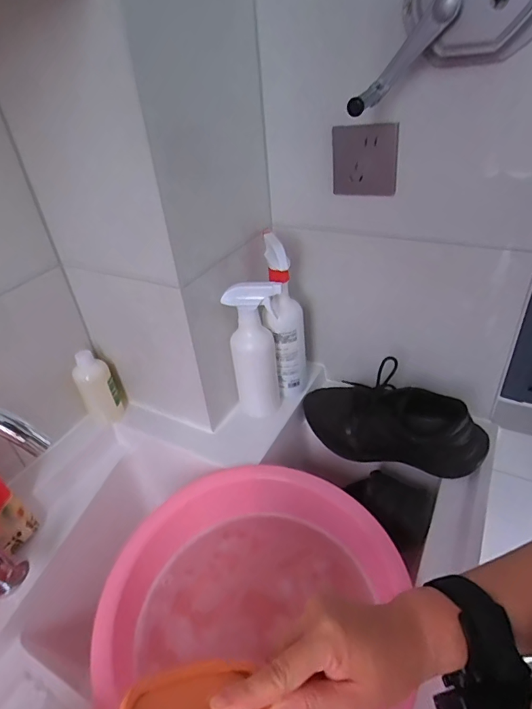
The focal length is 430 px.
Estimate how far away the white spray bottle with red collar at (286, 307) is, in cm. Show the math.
Opposite edges: (264, 233), (302, 391)
Actual size ≈ 25.9 cm
Size in pixels = sqrt((302 - 264)^2 + (391 - 233)^2) = 163 px
Depth = focal length * actual size / size in pixels = 430 * 25.9 / 163 = 68.3 cm
